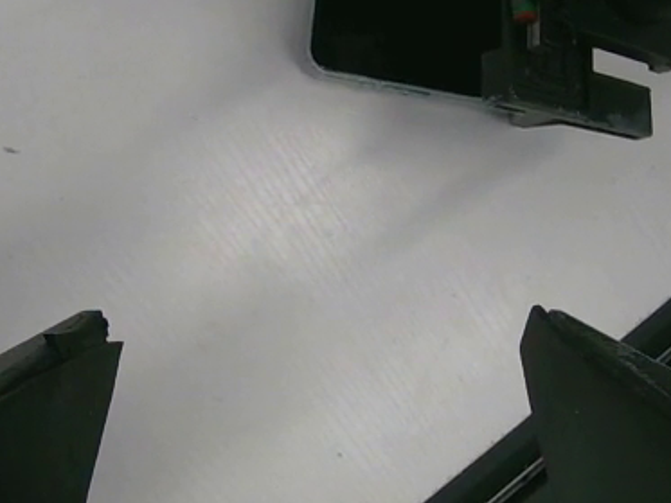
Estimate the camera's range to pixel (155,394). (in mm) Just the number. 354
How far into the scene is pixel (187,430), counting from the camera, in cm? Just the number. 35.8
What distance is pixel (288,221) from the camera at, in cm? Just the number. 37.2
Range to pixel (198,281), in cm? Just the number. 36.1
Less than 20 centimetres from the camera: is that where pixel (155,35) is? No
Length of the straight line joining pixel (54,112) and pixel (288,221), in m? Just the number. 0.129
